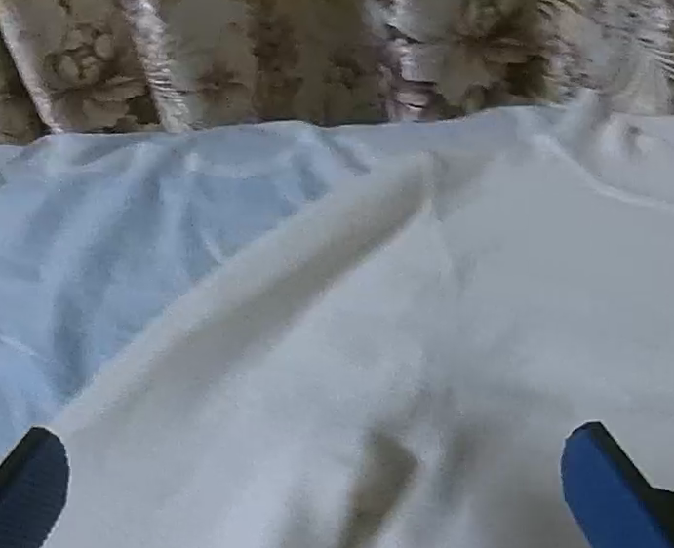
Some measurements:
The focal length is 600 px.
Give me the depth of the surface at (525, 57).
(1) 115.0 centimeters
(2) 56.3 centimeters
2
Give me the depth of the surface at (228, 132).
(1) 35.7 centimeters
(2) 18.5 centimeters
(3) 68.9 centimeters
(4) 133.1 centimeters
1
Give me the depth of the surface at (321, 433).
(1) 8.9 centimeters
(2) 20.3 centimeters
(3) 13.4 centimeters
2
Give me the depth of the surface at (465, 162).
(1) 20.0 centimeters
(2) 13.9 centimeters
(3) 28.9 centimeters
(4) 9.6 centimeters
3
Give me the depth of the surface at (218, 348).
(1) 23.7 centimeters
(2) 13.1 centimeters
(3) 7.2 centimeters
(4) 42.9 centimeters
1
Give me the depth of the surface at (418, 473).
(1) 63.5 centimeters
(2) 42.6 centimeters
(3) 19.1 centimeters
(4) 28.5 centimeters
3
